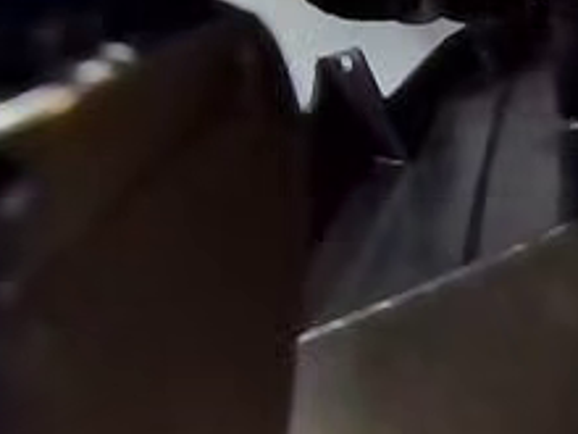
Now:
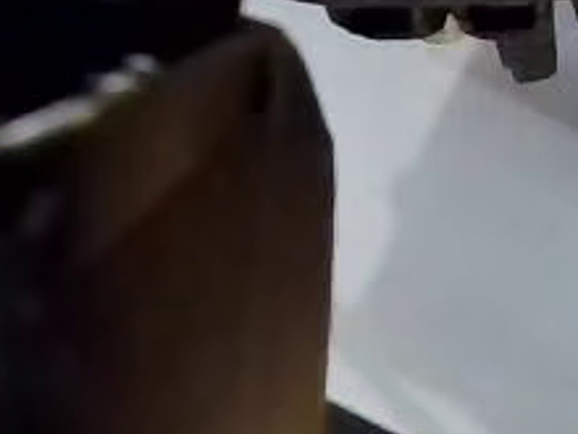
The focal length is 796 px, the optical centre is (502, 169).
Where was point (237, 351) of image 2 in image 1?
on the gripper
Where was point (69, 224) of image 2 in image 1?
on the gripper
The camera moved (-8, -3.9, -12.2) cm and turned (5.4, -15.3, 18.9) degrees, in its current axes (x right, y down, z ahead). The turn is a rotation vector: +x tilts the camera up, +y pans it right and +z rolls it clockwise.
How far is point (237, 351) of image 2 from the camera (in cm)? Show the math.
In image 1: it moves with the camera, so can't triangulate
Estimated depth ≈ 6.1 cm
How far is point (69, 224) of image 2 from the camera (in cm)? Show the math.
In image 1: it moves with the camera, so can't triangulate
Estimated depth ≈ 4.3 cm
